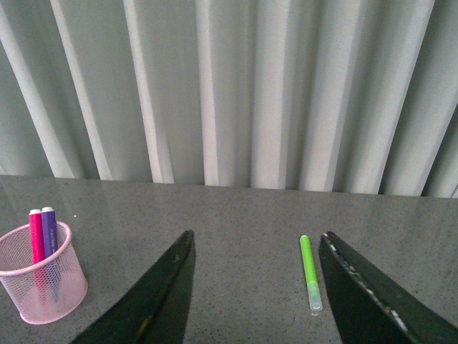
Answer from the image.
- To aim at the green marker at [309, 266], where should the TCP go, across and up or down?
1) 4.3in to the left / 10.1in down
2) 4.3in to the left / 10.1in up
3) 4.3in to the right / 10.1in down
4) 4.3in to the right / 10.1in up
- 3) 4.3in to the right / 10.1in down
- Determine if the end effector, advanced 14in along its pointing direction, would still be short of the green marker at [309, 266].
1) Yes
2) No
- 2) No
